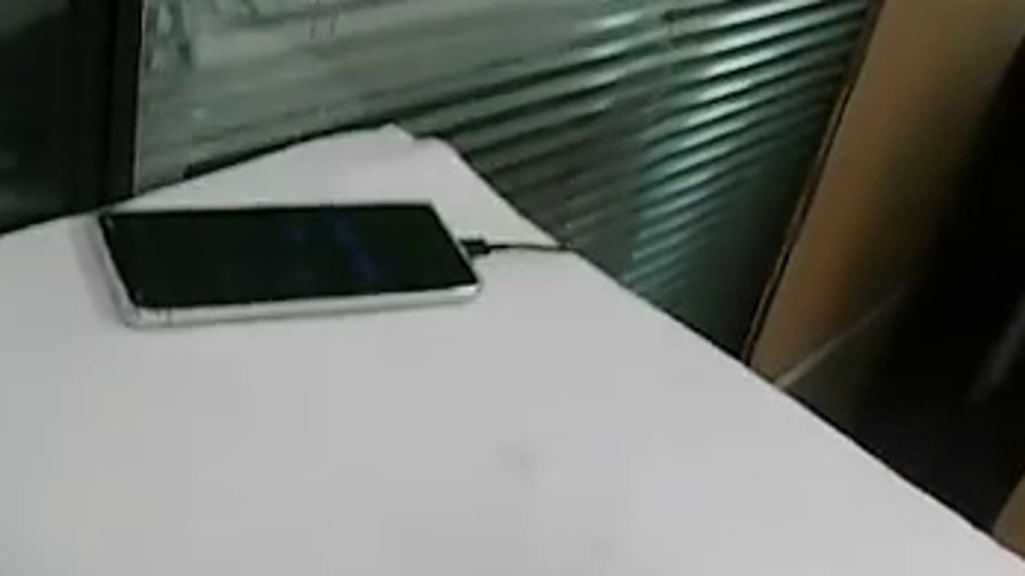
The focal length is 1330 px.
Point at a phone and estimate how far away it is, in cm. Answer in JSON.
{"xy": [285, 258], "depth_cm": 64.4}
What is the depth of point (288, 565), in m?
0.51
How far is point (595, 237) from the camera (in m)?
1.10
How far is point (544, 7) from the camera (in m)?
0.89
